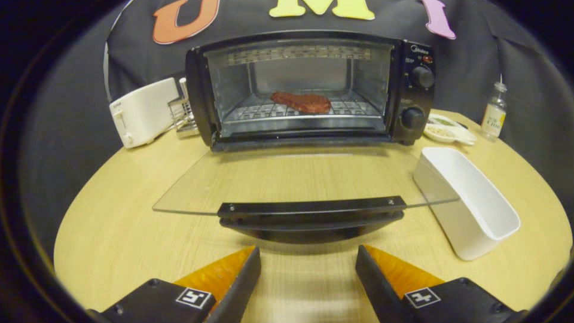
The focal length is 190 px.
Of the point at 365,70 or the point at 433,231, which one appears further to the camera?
the point at 365,70

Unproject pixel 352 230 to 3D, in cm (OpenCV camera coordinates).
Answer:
(4.5, 5.5, 12.1)

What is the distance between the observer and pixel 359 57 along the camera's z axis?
0.263 meters

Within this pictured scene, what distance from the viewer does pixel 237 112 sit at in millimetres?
327

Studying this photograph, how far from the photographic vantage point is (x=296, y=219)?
0.125m

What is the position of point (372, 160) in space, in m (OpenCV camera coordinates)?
(0.124, -0.004, 0.262)

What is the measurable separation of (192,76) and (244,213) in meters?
0.231

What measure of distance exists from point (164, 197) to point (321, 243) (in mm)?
213

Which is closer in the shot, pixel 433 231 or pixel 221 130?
pixel 433 231

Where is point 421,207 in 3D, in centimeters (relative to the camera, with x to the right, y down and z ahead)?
(14.9, 5.7, 17.0)

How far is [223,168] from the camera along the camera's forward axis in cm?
27.2

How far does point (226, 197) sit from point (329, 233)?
13.7cm

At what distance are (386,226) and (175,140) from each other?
46.1 cm

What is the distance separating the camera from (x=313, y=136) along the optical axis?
0.901 feet

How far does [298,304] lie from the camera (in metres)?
0.101

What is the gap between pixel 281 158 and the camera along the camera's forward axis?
284 mm

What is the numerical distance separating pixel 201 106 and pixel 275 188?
173mm

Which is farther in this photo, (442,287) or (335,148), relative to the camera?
(335,148)

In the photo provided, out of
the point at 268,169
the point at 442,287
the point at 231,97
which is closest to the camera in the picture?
the point at 442,287

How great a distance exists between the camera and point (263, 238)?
13.3 centimetres

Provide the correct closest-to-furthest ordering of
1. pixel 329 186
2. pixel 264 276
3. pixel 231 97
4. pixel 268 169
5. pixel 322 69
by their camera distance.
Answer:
1. pixel 264 276
2. pixel 329 186
3. pixel 268 169
4. pixel 231 97
5. pixel 322 69

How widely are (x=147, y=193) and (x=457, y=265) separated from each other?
39.6cm

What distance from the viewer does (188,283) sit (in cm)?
7.7
